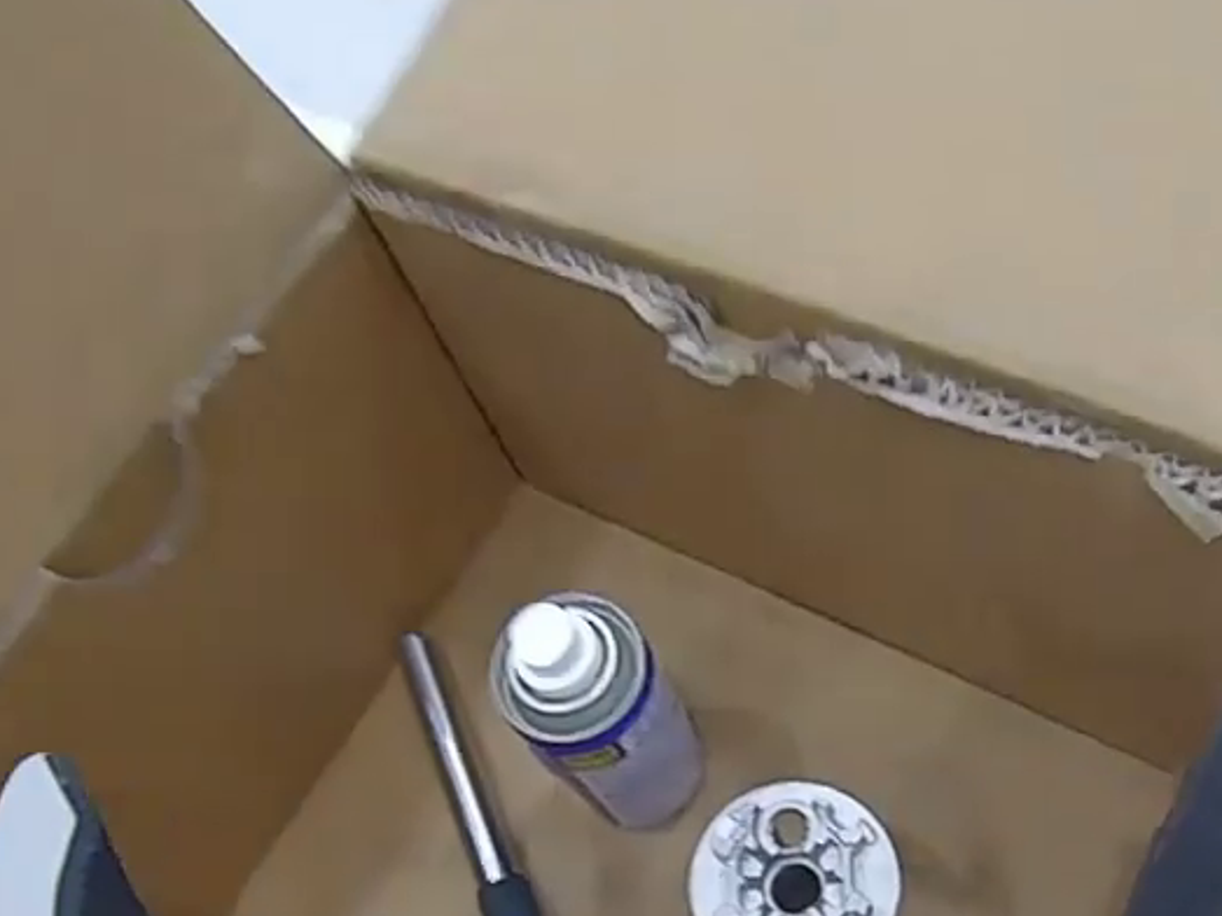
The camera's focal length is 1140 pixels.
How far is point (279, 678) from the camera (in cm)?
37.8
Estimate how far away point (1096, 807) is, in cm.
36.2
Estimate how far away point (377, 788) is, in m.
0.409
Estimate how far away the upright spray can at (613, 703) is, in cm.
30.0
